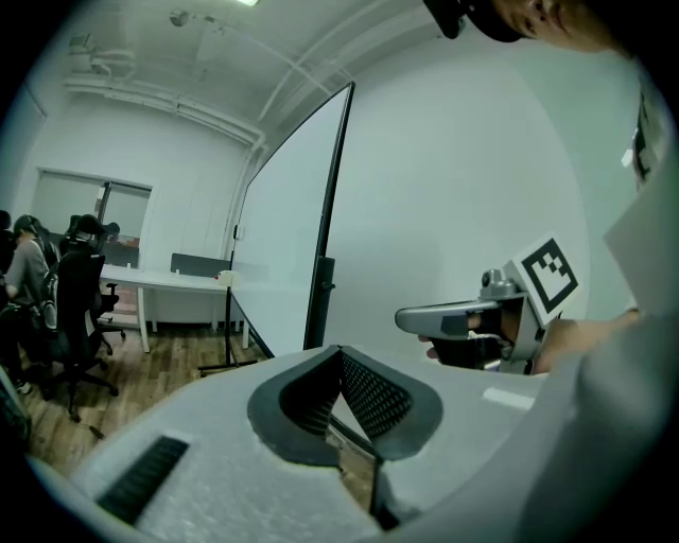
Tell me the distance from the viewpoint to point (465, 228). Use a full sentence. Point (465, 228) sits 57.0 cm from the camera.
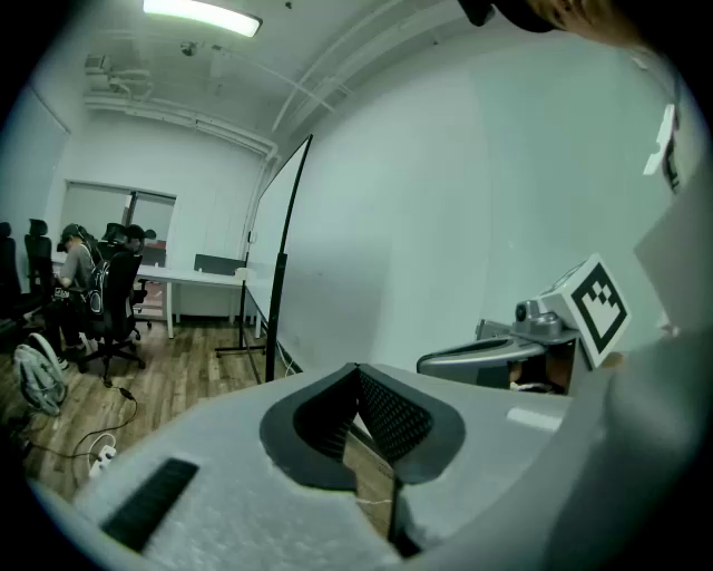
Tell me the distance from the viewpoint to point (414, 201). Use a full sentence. Point (414, 201) sits 84.4 cm from the camera.
